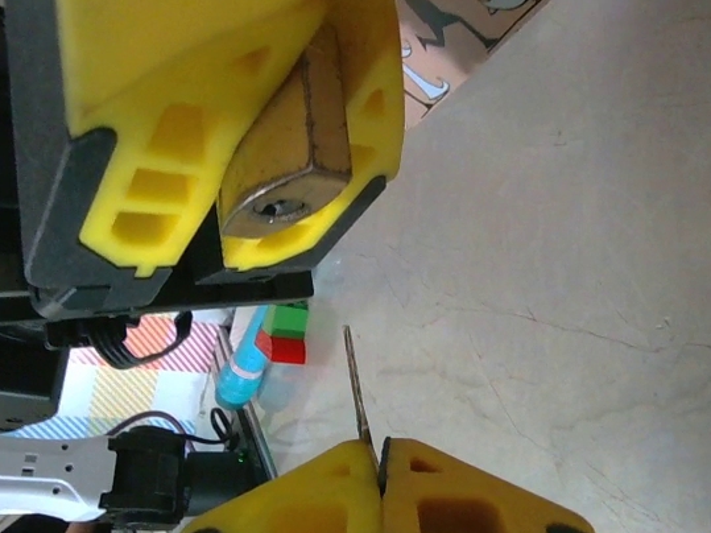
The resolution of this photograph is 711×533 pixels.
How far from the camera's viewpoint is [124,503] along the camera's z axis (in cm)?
44.9

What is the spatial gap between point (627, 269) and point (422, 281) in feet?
0.463

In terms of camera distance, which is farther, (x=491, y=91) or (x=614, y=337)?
(x=491, y=91)

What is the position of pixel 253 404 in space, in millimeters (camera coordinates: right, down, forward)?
(-115, 157, 590)

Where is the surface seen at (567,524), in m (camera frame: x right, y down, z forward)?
(0.026, 0.031, 0.061)

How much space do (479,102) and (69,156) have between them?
0.262m

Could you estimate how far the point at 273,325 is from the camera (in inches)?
18.75

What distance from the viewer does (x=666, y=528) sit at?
161mm

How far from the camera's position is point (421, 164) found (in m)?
0.344

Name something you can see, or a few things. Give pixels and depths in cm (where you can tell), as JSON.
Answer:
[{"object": "tweezers", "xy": [358, 393]}, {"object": "padlock", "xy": [275, 195], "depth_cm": 8.1}]

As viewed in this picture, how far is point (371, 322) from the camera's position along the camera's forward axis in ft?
1.210

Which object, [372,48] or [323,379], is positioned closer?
[372,48]

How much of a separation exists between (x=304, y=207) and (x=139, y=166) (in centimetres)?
2.6

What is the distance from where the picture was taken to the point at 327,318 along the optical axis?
44.1cm

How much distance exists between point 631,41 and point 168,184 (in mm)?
202

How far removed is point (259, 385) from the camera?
581 millimetres

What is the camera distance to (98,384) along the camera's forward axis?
78.4cm

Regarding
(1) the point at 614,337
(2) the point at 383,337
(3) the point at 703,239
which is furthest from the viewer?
(2) the point at 383,337
